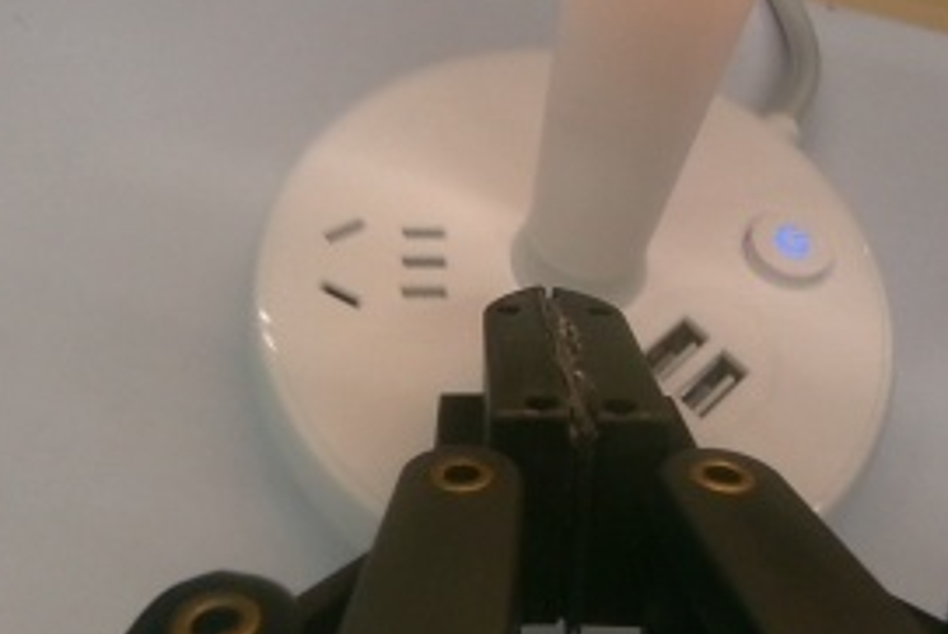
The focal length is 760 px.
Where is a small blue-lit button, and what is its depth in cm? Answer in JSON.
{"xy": [788, 253], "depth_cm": 13.9}
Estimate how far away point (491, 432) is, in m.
0.08
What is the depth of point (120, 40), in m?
0.20
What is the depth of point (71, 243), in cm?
16.8
